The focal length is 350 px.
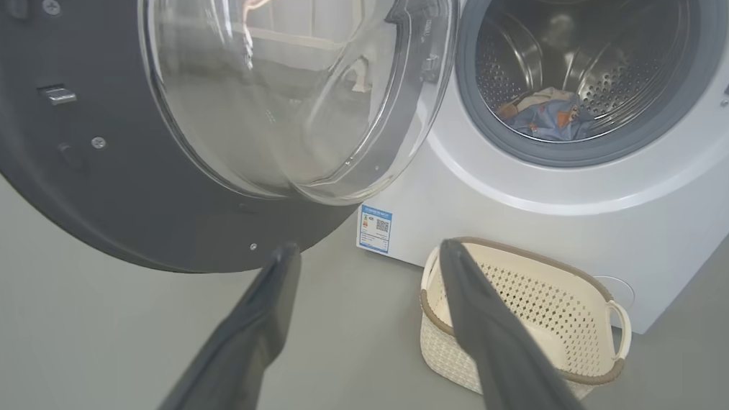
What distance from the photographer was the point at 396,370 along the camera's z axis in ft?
1.81

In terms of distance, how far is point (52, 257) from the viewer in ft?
2.32

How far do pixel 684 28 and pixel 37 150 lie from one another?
2.031ft

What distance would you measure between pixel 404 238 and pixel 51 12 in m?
0.59

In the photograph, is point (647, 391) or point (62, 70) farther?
point (647, 391)

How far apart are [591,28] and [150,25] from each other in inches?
30.21

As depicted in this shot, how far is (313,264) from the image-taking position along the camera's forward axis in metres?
0.73

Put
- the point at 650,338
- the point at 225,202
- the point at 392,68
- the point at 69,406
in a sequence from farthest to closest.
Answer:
the point at 650,338
the point at 69,406
the point at 392,68
the point at 225,202

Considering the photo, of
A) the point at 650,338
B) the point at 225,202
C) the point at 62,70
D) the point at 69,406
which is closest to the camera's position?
the point at 62,70

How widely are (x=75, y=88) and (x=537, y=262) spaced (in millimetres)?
613

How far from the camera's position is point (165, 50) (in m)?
0.21

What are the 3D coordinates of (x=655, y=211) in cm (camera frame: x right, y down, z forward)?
(41.0, 1.1, 47.2)

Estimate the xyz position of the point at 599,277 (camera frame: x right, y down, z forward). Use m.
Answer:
(0.386, 0.120, 0.562)

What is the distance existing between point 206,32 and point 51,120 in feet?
0.32

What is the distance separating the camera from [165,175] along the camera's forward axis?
9.59 inches

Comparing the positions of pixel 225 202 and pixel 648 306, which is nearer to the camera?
pixel 225 202

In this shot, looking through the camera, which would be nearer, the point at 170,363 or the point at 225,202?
the point at 225,202

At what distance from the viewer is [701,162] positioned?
0.42 metres

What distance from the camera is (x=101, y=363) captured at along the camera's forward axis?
538 mm

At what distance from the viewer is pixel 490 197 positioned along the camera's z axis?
0.56 metres

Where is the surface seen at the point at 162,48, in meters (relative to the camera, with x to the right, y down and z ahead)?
(-0.119, -0.092, 0.207)

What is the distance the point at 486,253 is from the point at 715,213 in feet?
1.04

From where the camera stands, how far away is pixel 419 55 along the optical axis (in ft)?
1.20
